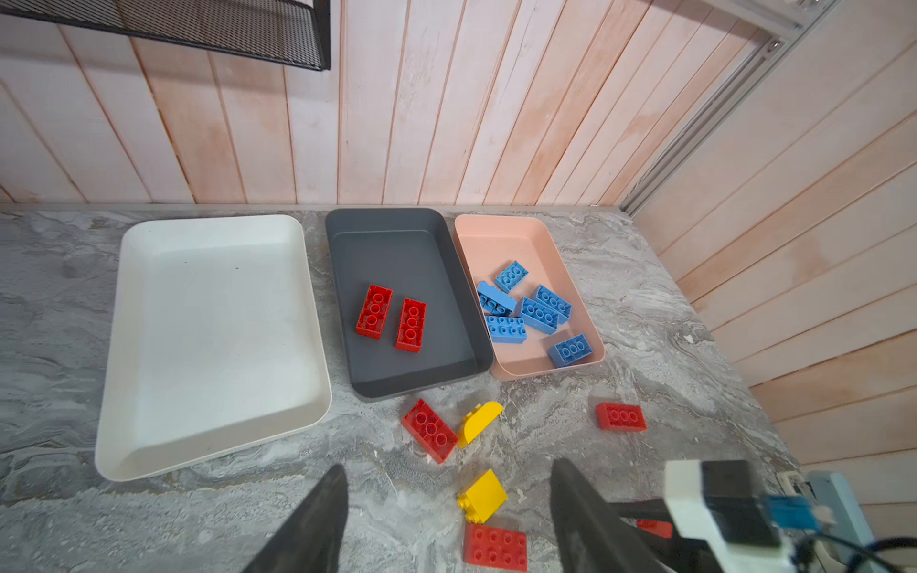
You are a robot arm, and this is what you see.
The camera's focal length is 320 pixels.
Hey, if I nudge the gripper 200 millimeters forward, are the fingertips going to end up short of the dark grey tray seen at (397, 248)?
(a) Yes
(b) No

(a)

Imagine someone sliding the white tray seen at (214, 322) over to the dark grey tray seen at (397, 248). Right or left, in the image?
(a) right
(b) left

(a)

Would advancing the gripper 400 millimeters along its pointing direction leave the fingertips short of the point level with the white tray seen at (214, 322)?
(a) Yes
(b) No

(b)

